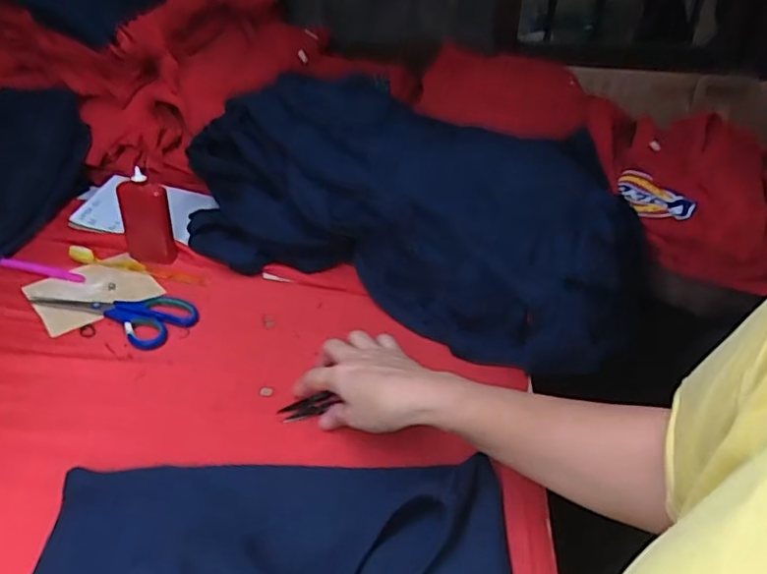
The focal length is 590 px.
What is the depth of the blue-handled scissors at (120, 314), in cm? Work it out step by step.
Edge pixels: (33, 304), (191, 303)
Physical size across the view ≈ 17.6 cm
Size in the image = sqrt((191 - 33)^2 + (304 - 303)^2) = 158 px
Depth = focal length * physical size / size in the image = 590 * 17.6 / 158 = 65.7 cm
